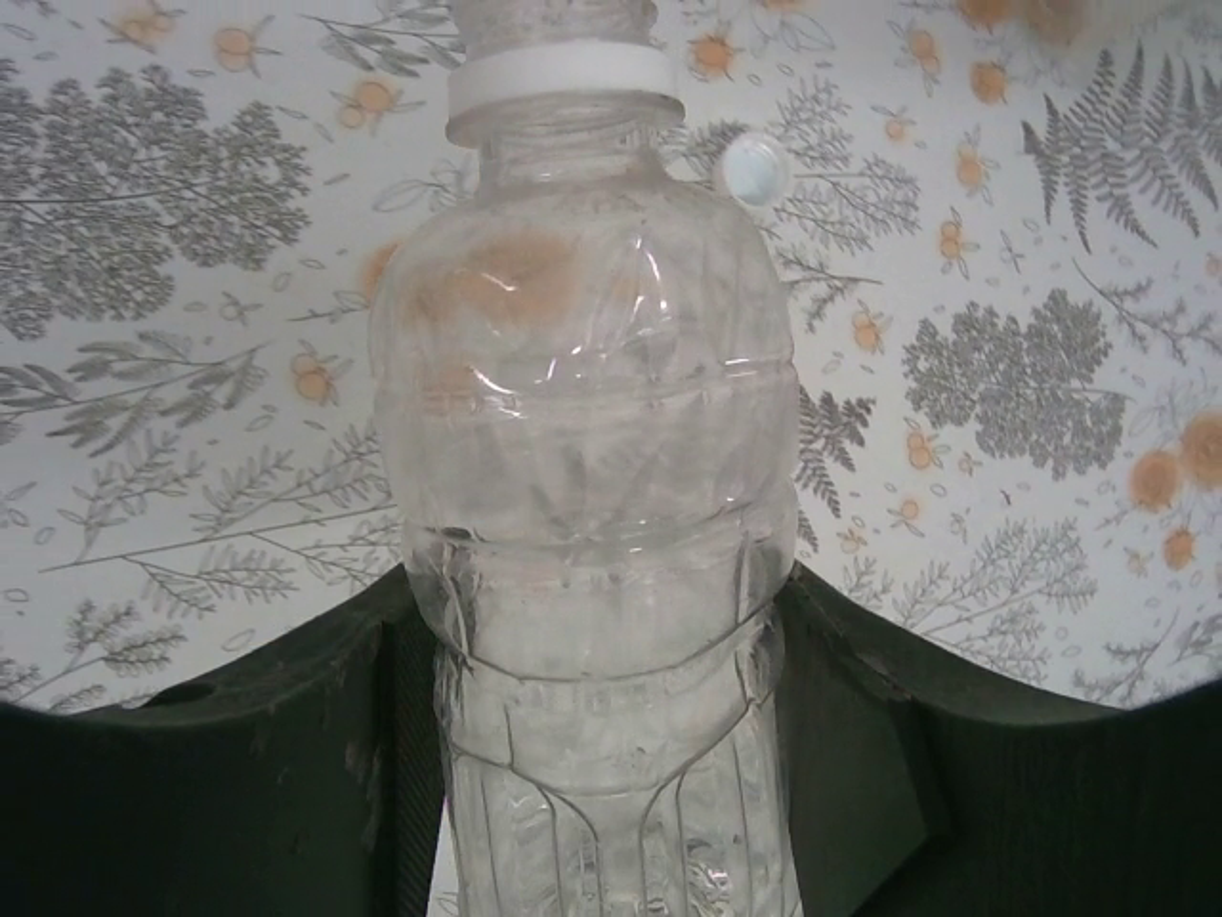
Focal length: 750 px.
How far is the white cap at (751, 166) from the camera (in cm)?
32.1
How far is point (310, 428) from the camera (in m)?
0.266
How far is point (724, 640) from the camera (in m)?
0.098
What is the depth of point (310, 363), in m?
0.266
